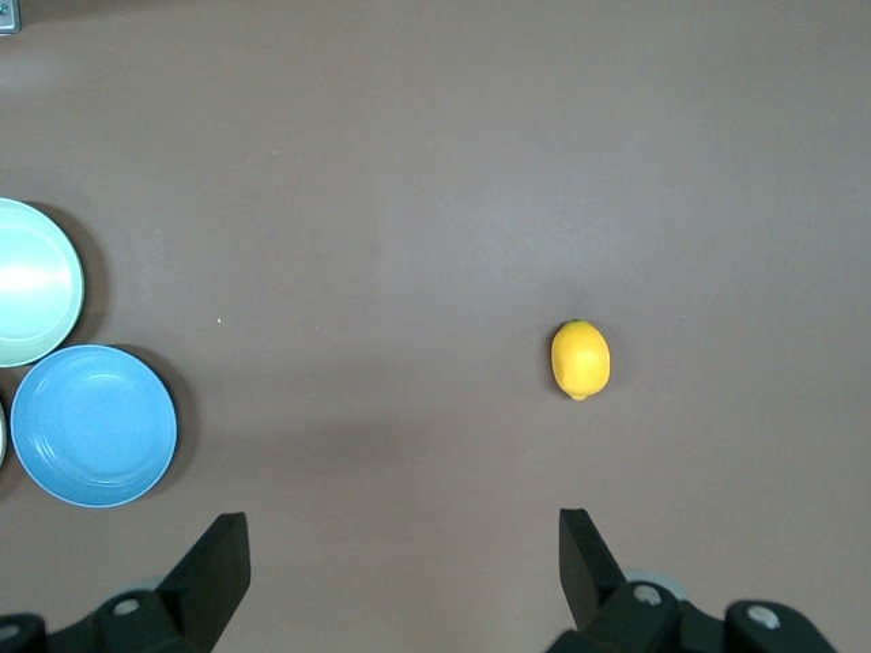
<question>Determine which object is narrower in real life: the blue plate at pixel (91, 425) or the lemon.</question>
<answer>the lemon</answer>
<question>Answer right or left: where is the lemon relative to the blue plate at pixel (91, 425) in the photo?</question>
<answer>right</answer>
